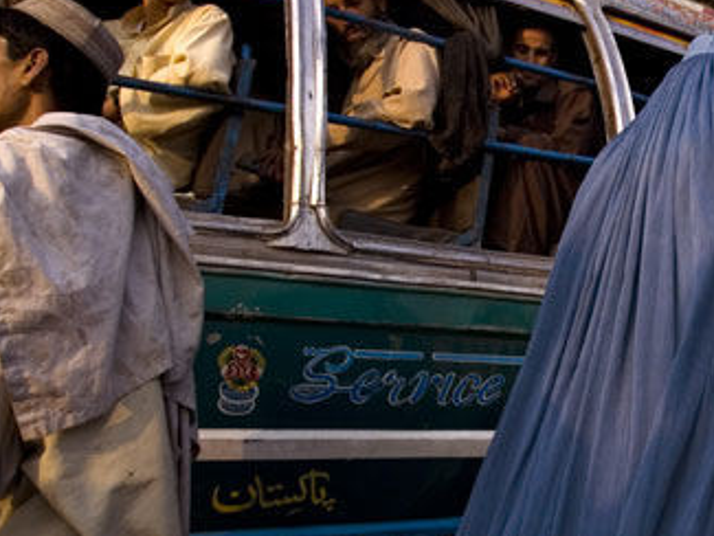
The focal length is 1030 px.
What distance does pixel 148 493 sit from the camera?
1.94 m

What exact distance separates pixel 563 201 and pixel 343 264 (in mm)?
1187

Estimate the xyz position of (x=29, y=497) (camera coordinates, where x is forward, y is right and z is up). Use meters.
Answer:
(2.00, -0.60, -0.43)

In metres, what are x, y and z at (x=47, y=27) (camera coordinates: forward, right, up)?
(2.23, -0.64, 0.50)

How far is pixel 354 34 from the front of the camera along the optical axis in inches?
155

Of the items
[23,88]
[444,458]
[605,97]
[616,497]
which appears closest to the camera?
[616,497]

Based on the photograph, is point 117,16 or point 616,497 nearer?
point 616,497

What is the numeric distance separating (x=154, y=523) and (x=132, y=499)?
2.4 inches

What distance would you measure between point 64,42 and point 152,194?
1.42 ft

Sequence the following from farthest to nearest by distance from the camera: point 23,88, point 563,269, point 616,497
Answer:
point 23,88, point 563,269, point 616,497

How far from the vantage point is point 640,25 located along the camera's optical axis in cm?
423

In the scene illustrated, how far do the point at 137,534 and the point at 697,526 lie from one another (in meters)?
1.02

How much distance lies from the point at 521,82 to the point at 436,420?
1.63 m

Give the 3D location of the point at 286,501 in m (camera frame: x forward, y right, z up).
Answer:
(2.95, -0.19, -0.66)

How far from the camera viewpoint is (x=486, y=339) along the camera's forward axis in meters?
3.39

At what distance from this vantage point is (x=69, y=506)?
1.89 m

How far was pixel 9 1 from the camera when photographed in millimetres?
3133

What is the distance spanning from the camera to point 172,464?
6.66 feet

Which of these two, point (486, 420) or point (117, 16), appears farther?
point (117, 16)

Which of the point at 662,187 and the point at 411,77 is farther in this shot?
the point at 411,77

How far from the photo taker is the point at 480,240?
143 inches

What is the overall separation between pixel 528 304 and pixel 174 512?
1.80 metres

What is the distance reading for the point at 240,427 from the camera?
2879 mm
